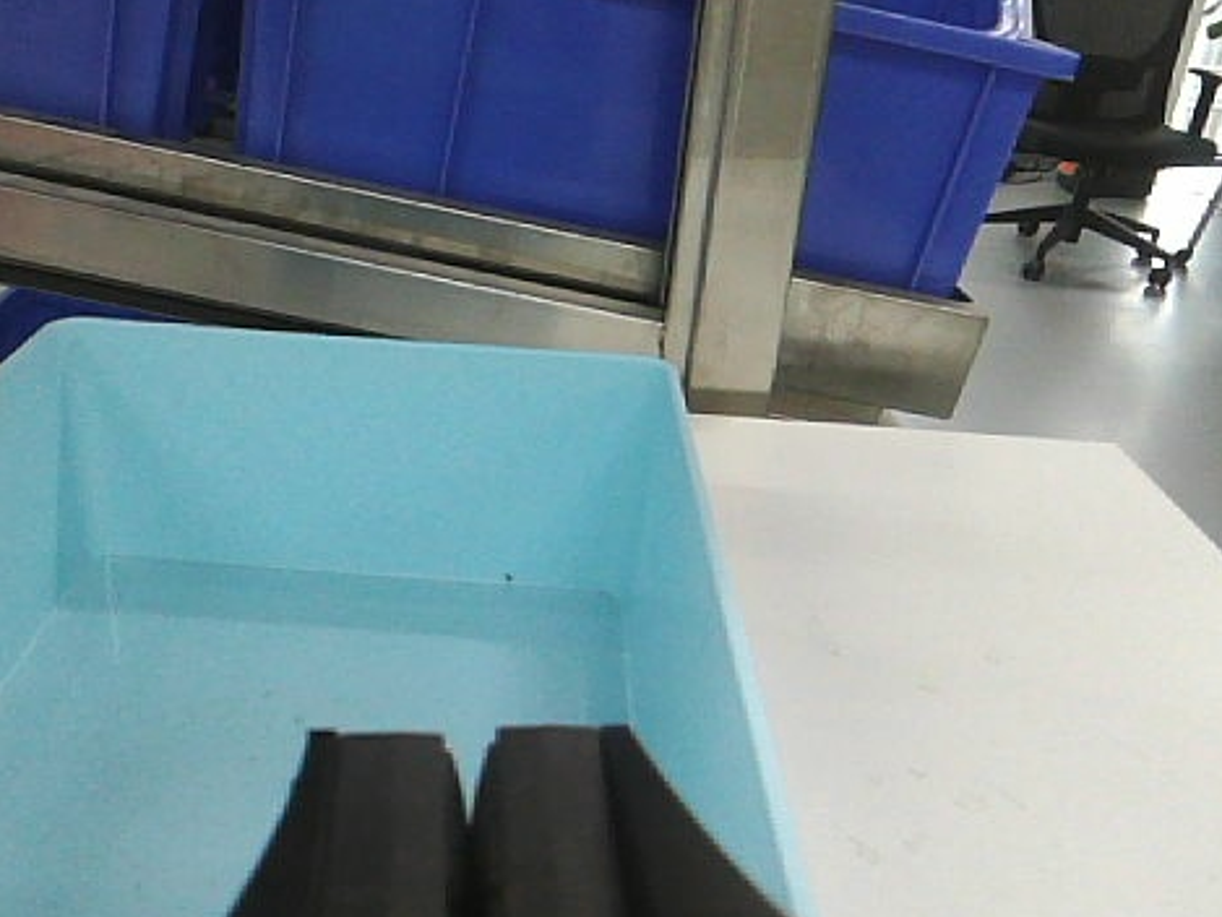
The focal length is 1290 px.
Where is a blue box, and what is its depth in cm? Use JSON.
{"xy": [50, 1], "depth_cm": 71.3}
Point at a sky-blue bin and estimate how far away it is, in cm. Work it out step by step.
Position in the image: (472, 42)
Edges: (247, 18), (687, 69)
Size in the image = sqrt((687 - 247)^2 + (69 - 18)^2) = 443 px
Physical size: about 24.2 cm
Distance from the camera = focal length * physical size / size in the image = 1290 * 24.2 / 443 = 70.5 cm
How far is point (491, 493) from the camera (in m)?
0.501
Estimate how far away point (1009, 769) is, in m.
0.443
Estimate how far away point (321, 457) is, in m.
0.500
